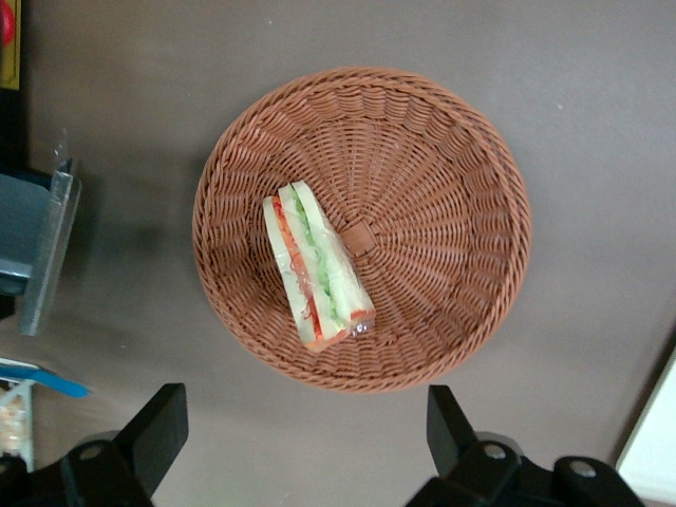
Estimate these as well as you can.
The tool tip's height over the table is 25.9 centimeters.
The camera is 39.8 centimeters above the table.
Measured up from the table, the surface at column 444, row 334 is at 3.8 centimeters.
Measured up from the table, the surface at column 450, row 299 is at 1.6 centimeters.
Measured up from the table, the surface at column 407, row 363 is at 4.5 centimeters.
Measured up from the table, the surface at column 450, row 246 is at 1.7 centimeters.
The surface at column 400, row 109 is 3.2 centimeters above the table.
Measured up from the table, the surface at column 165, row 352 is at 0.0 centimeters.
